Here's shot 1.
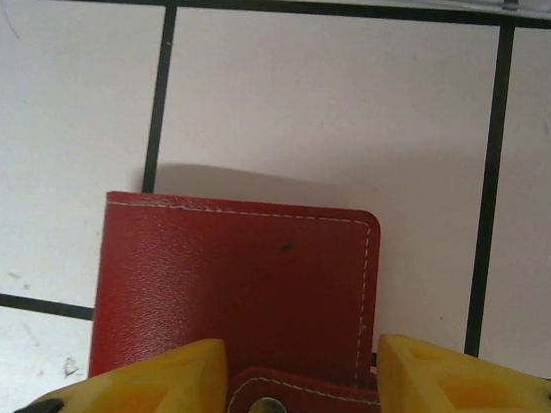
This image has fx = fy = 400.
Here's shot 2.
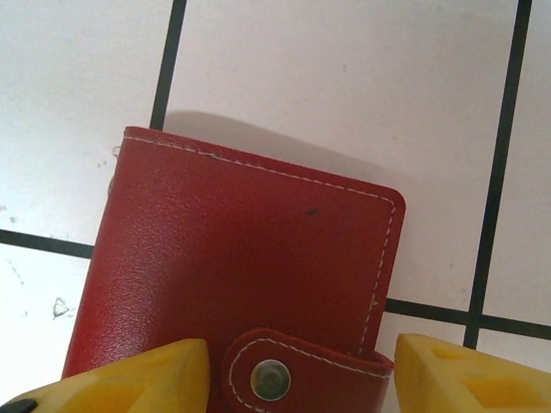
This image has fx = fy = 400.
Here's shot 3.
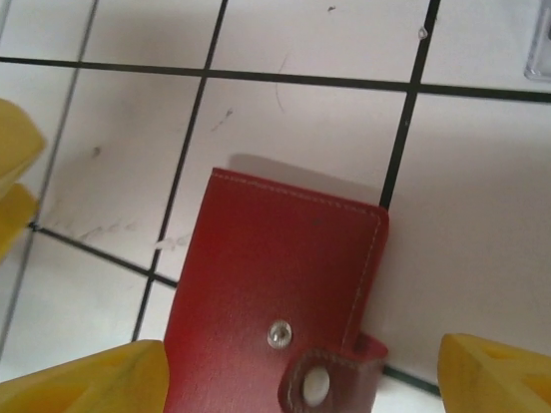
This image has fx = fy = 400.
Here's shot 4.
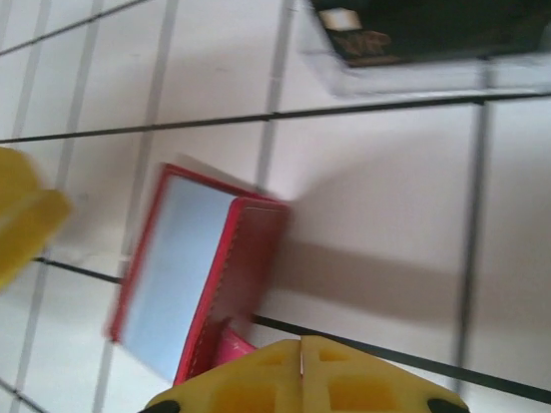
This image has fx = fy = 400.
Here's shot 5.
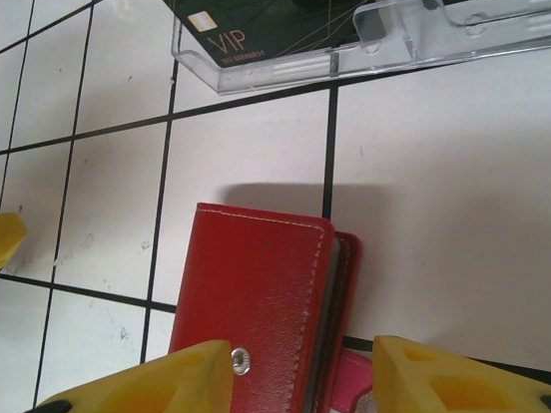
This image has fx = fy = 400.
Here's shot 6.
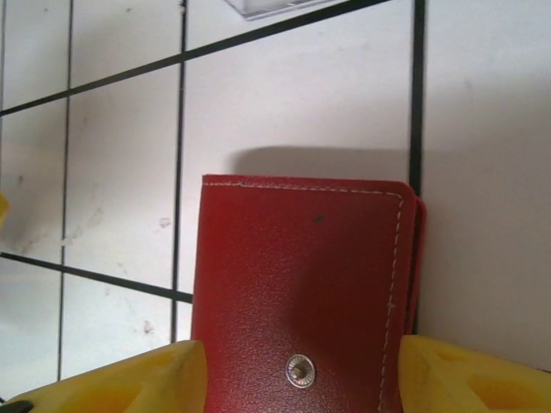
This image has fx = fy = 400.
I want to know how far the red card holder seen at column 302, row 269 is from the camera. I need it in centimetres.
10.2

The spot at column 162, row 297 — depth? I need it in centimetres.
17.2

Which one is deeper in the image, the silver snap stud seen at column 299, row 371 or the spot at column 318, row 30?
spot at column 318, row 30

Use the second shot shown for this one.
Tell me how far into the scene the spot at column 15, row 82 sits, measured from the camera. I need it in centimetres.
11.9

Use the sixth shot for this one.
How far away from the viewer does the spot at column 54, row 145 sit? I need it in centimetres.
23.8

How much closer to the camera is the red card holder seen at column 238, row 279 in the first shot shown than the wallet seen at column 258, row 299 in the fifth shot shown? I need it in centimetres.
3.4

